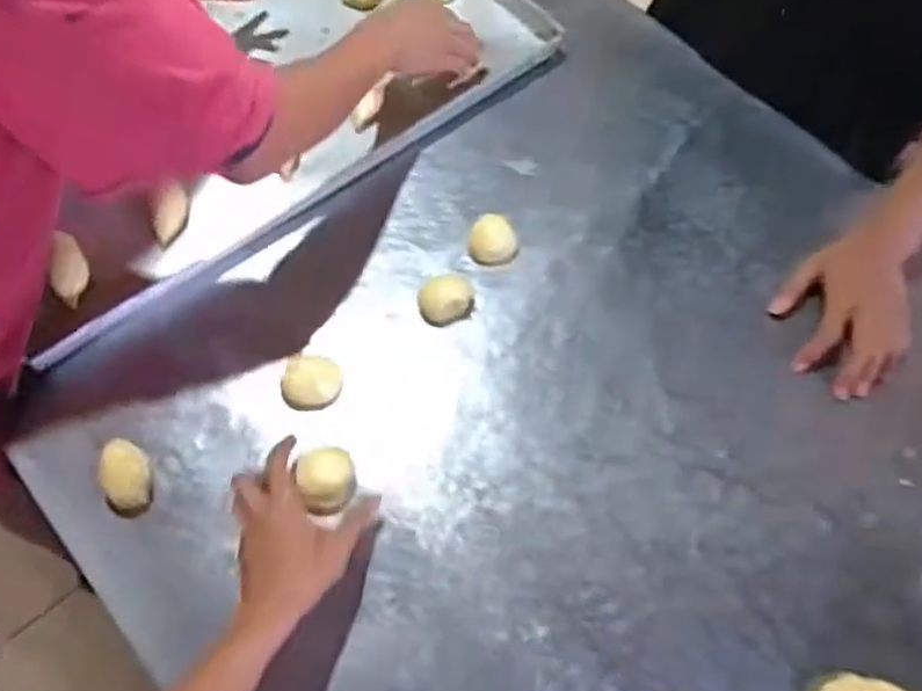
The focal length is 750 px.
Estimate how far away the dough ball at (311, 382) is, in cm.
71.2
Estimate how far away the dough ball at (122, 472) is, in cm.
67.6
